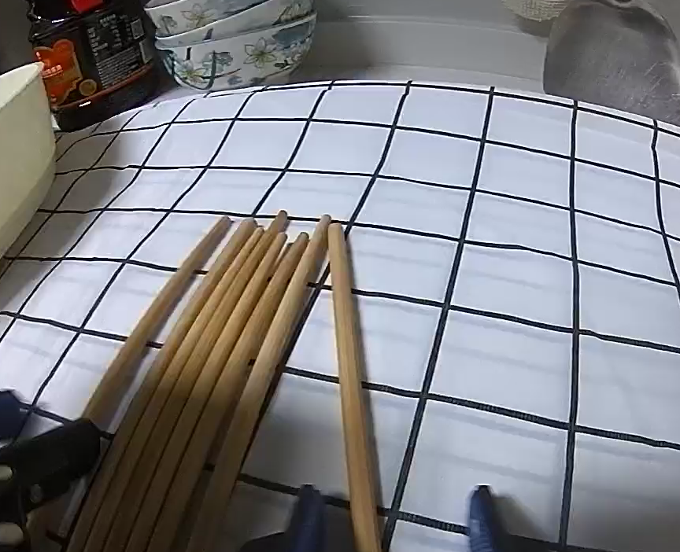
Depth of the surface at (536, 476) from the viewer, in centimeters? 12 cm
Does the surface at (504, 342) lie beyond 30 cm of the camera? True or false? false
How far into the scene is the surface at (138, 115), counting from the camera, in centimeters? 32 cm
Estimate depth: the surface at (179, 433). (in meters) 0.14 m
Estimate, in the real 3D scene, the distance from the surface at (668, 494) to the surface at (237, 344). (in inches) 6 in
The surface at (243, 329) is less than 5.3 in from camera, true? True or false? false
